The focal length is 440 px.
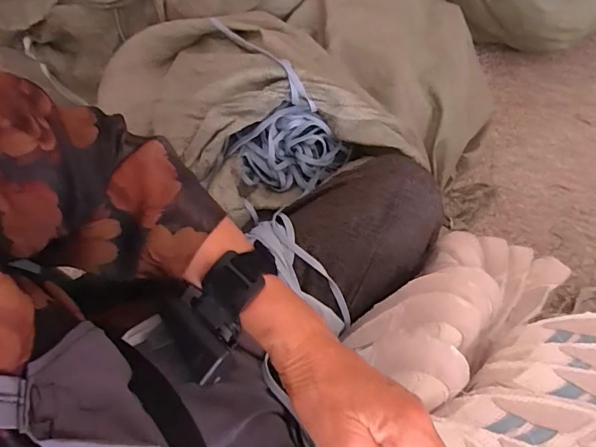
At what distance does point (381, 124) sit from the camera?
55.9cm

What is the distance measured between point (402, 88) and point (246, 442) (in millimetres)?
588

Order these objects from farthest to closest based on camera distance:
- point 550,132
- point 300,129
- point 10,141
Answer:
point 550,132 > point 300,129 > point 10,141

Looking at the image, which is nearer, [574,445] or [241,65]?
[574,445]

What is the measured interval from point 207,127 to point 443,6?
561mm

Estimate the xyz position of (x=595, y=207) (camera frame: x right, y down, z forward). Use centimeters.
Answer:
(64.2, -3.5, 95.8)

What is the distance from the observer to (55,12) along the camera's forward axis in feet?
2.366

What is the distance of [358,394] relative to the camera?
254mm

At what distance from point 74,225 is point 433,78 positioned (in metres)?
0.650

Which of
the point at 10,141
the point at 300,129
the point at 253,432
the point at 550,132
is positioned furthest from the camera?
the point at 550,132

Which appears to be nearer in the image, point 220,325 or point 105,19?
point 220,325

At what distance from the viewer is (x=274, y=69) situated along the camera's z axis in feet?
1.700

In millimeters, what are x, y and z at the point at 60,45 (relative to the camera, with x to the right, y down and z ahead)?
(-411, -309, 768)

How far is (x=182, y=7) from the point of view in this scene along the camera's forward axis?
72.9 centimetres

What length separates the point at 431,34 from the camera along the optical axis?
0.777 metres

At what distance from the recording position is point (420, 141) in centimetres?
74.3

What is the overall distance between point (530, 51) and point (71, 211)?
42.20 inches

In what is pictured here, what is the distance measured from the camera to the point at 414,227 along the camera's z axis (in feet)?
1.691

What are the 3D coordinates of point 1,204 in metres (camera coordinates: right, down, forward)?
(-0.146, -0.009, 0.218)

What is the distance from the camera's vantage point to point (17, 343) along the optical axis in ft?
0.638

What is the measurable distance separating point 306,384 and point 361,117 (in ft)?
1.221

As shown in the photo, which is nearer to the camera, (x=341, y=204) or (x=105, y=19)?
(x=341, y=204)

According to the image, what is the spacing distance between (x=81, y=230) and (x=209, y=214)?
0.088 metres
